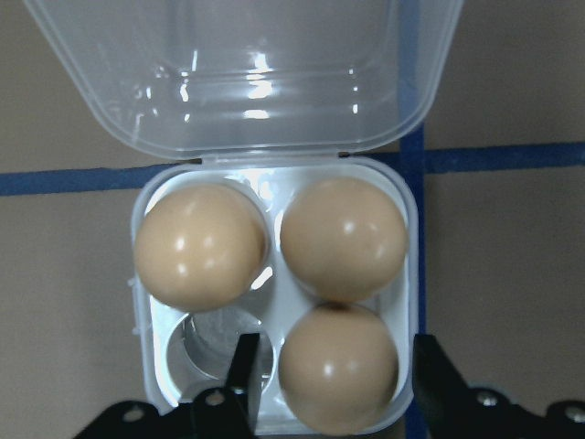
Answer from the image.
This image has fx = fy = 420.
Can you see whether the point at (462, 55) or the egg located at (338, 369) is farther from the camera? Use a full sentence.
Depth comparison of the point at (462, 55) and the egg located at (338, 369): the farther is the point at (462, 55).

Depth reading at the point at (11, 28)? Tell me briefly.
The point at (11, 28) sits 176 mm from the camera.

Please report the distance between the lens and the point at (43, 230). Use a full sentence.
The range from the camera to the point at (43, 230) is 186 mm.

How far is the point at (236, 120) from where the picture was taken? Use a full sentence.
Relative to the camera, the point at (236, 120) sits at a depth of 175 mm.

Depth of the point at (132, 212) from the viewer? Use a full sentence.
The estimated depth of the point at (132, 212) from the camera is 184 mm.

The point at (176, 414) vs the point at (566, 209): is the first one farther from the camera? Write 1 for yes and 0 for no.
0

